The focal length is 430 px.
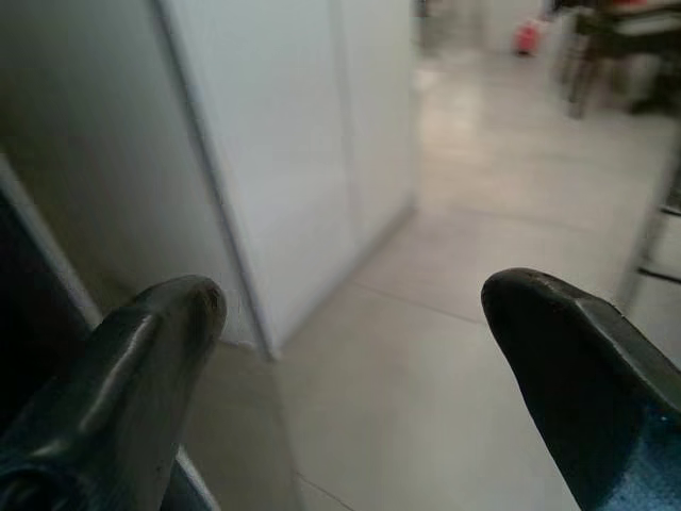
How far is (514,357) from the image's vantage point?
0.303 ft

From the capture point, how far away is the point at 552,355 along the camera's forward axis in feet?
0.25

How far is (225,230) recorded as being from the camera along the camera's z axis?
0.81 meters

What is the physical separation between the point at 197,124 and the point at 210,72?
0.09 meters

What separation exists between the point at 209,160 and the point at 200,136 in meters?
0.04

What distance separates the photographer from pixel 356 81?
97.4 centimetres

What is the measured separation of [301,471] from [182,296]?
917mm

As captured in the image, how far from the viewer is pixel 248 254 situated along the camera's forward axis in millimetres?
871

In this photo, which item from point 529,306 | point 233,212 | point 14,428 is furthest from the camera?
point 233,212

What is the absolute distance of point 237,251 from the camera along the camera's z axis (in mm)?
837

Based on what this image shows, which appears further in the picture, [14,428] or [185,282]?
[185,282]

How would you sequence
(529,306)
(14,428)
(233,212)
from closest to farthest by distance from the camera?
(14,428), (529,306), (233,212)

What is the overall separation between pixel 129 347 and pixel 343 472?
912 millimetres

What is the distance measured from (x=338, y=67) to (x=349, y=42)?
0.06 m

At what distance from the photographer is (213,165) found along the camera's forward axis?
746 mm

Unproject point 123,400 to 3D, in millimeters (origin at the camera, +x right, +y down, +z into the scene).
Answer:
(-31, 21, 60)

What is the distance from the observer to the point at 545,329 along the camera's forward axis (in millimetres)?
79

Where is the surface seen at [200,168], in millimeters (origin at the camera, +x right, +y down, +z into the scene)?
(-250, -152, 761)

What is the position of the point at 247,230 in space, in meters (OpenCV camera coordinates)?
(-0.189, -0.048, 0.864)

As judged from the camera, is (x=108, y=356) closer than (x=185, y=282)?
Yes

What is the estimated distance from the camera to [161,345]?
7.1 centimetres
